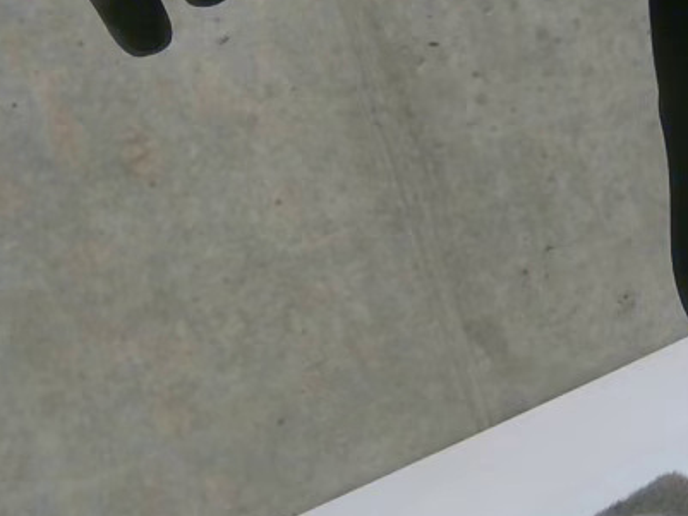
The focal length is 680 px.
Seen from the camera, point (505, 179) lies at a depth of 29.0 inches.
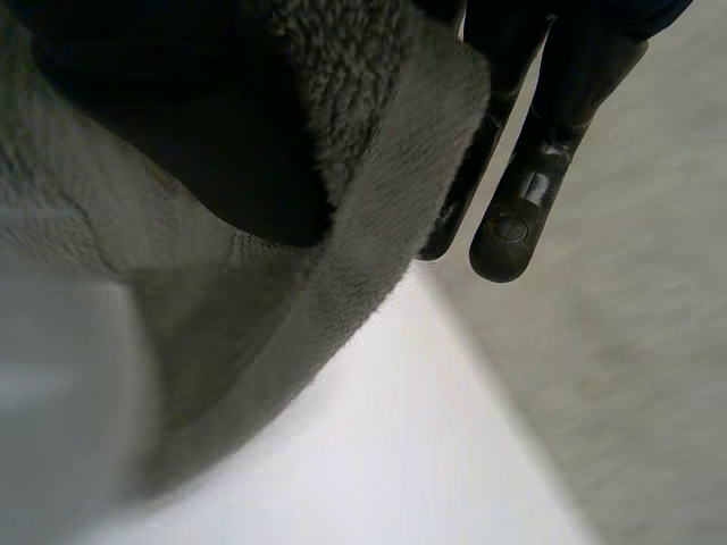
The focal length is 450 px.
Seen from the camera, point (578, 417) lies at a depth of 23.2 inches.
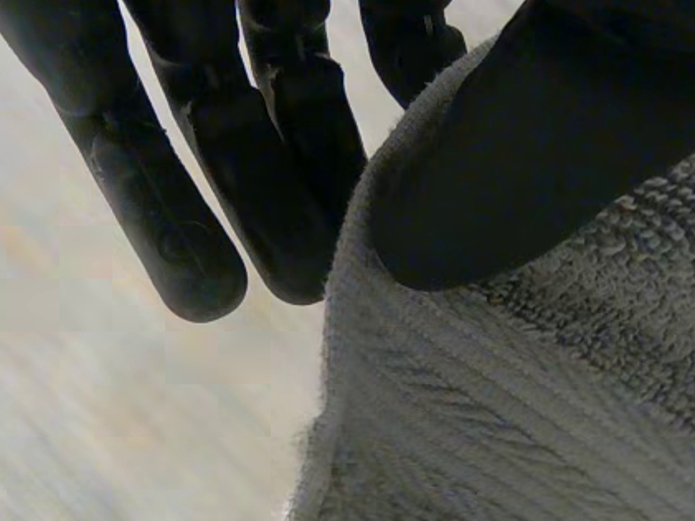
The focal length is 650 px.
Seen from the camera, point (131, 291) lies at a depth of 20.5 inches.
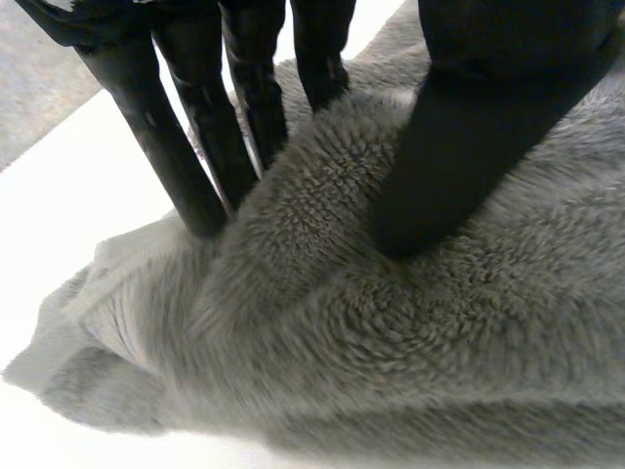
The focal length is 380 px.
Seen from the camera, point (64, 117) lies at a depth of 21.8 inches.
